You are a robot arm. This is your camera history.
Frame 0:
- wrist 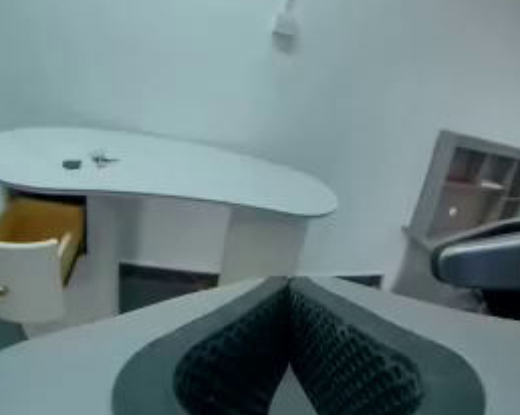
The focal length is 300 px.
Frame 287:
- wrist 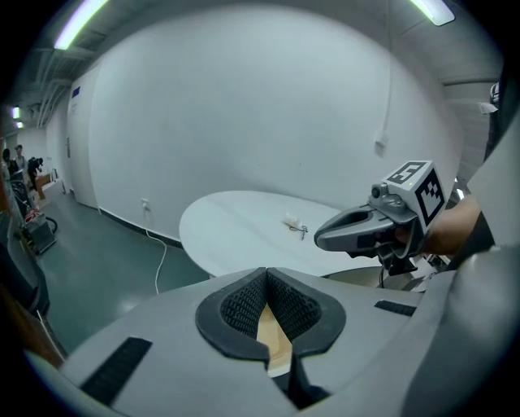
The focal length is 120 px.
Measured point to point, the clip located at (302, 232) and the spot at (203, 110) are 35 in apart.
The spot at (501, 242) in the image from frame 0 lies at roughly 6 in from the camera.
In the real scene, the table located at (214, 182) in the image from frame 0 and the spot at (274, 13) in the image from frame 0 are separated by 31 in, point to point.
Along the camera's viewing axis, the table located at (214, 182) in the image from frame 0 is 38 in out.
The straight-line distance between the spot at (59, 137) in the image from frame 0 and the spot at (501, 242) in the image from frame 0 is 48 in.
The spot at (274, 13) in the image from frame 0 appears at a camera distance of 44 in.
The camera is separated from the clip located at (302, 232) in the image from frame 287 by 18 in.
